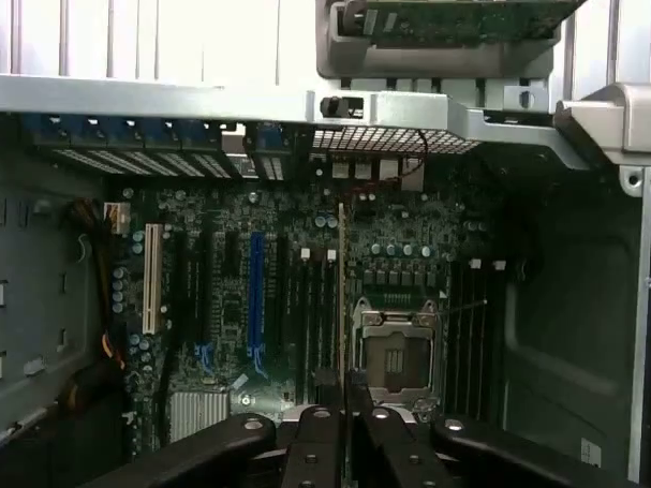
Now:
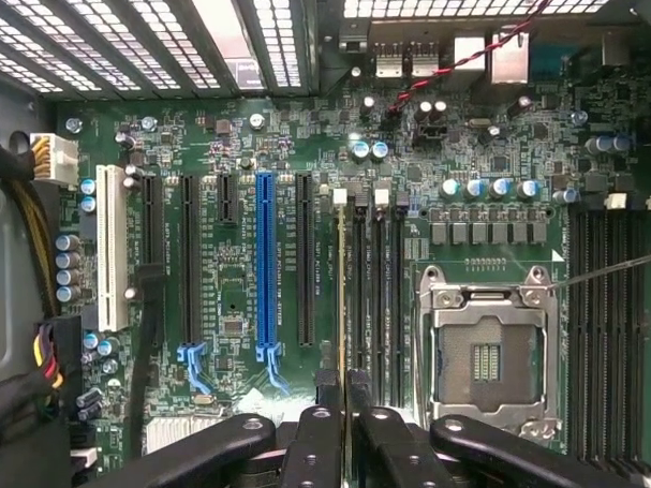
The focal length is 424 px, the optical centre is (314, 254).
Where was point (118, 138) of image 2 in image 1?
[160, 207]
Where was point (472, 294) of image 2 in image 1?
[387, 317]
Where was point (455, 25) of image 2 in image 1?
[379, 154]
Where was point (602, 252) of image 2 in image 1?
[470, 293]
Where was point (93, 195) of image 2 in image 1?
[141, 242]
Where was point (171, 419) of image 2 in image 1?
[186, 393]
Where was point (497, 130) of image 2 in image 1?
[406, 214]
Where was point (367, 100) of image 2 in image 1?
[325, 191]
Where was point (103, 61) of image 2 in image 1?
[161, 167]
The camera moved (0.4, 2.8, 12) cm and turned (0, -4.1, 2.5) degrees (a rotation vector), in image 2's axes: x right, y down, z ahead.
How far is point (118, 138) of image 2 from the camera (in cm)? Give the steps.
Match in image 1: (160, 207)
Lens distortion: small
Without the rotation = (160, 207) rotated by (0, 4.1, -2.5) degrees = (192, 214)
Parallax in y = 214 - 138 = 76 px
Pixels from centre = 214 - 254 = -40 px
Depth = (focal length * move down - pixels from centre * move ahead) / parallax = (424 * 2.8 - (-40) * 12) / 76 = (1187.2 - (-480)) / 76 = 1667.2 / 76 = 21.9 cm
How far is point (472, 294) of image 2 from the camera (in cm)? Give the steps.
Match in image 1: (387, 317)
Lens distortion: small
Without the rotation = (387, 317) rotated by (0, 4.1, -2.5) degrees = (421, 314)
Parallax in x = 421 - 472 = -51 px
Pixels from centre = 421 - 314 = 107 px
Depth = (focal length * move right - pixels from centre * move ahead) / parallax = (424 * 0.4 - 107 * 12) / (-51) = (169.6 - 1284) / (-51) = -1114.4 / (-51) = 21.9 cm
